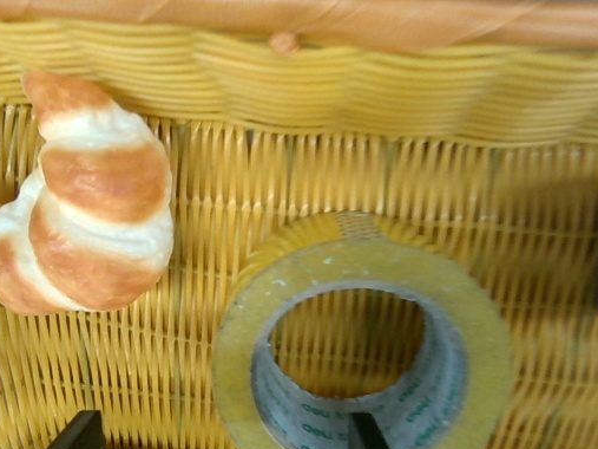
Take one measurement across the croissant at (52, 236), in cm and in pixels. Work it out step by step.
Real size ≈ 9.1 cm
Edge pixels: (5, 305), (136, 115)
Apparent size = sqrt((136 - 5)^2 + (305 - 115)^2) = 231 px
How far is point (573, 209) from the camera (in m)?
0.189
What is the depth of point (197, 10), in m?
0.128
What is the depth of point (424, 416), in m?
0.192
